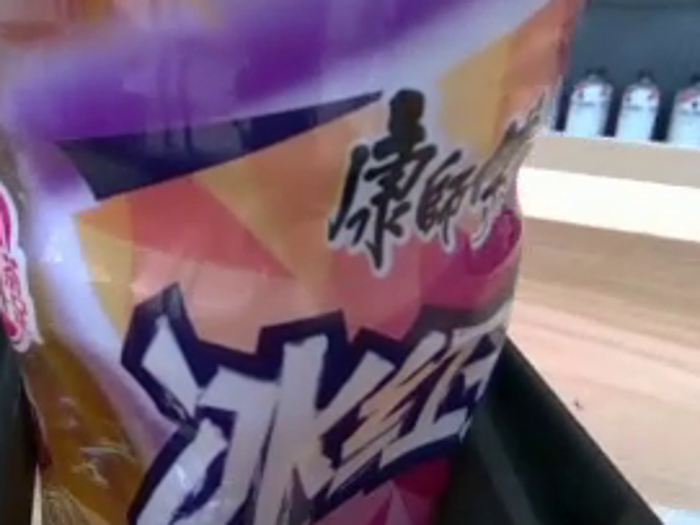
does the point at (x=507, y=425) sit closer to the lens than the bottle seen at (x=280, y=290) does No.
Which of these two is further from the camera: the point at (x=623, y=422), the point at (x=11, y=246)? Tell me briefly. That would be the point at (x=623, y=422).
Let me know the depth of the point at (x=391, y=327). (Unit: meters) Tell me briefly. 0.076 m or so.
Say the depth of the point at (x=342, y=440). (Unit: meters) Tell me briefly. Around 0.080 m.
What is the distance between the camera and the point at (x=127, y=84) (meters)? Tell me briefly. 0.060 m.
